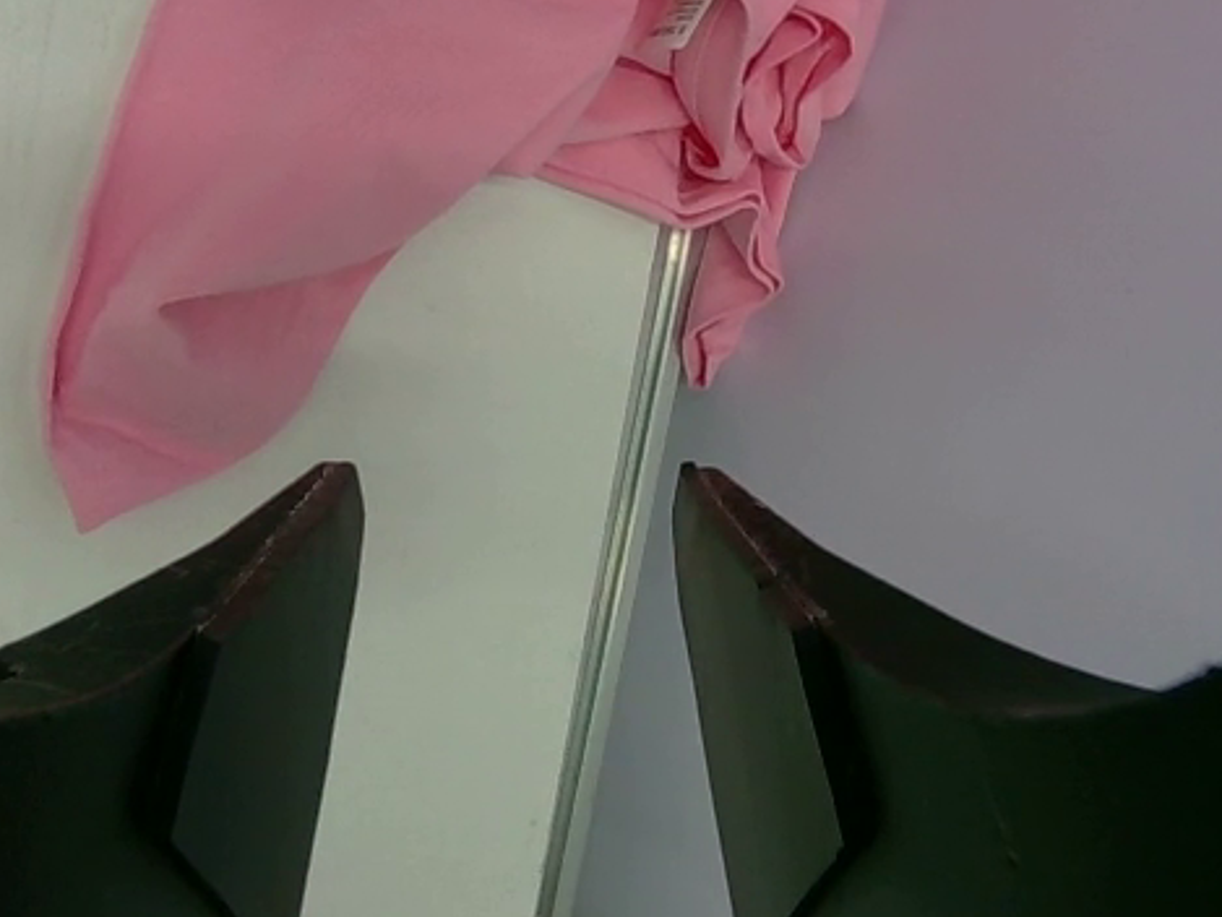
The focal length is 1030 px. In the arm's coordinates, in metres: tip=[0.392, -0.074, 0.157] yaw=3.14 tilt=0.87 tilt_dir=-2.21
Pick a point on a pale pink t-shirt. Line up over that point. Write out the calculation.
Pale pink t-shirt: at (444, 37)
Spot straight below the gripper: (222, 350)
Gap right in the picture ≈ 0.061 m
Gap up in the picture ≈ 0.076 m
Picture right, in the arm's axes = (cos(yaw), sin(yaw)) = (cos(3.14), sin(3.14)) = (-1.000, 0.002)
Picture up, in the arm's axes = (-sin(yaw), cos(yaw)) = (-0.002, -1.000)
Move = gap right × picture right + gap up × picture up = 0.061 × (-1.000, 0.002) + 0.076 × (-0.002, -1.000) = (-0.061, -0.076) m
Goal = tip + move = (0.392, -0.074) + (-0.061, -0.076) = (0.331, -0.150) m
Length of the move = √((-0.061)² + (-0.076)²) = 0.097 m
Lined up before the move (within 0.02 m)? 0.097 ≥ 0.02, so no
